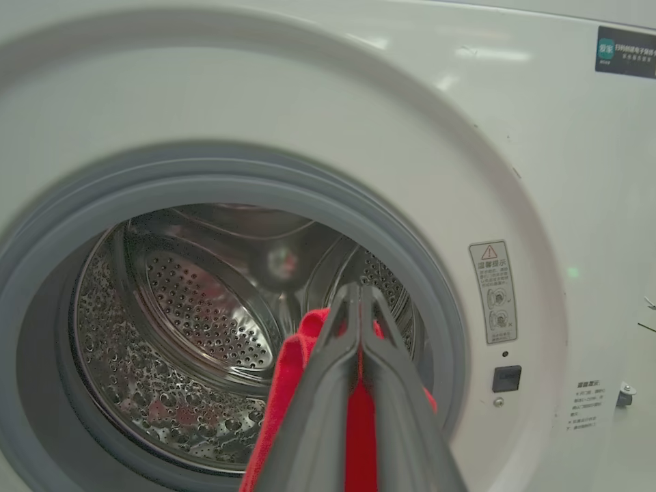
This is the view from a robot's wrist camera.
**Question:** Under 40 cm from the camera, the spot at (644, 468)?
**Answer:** no

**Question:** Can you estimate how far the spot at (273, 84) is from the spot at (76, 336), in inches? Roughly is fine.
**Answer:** Close to 10 in.

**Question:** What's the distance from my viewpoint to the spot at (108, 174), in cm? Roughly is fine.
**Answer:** 19 cm from the camera.

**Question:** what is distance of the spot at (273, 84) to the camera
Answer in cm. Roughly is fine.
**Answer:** 18 cm.

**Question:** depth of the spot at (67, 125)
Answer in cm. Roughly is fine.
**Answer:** Somewhere near 18 cm.

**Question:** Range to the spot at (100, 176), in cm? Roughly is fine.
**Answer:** It's about 19 cm away.

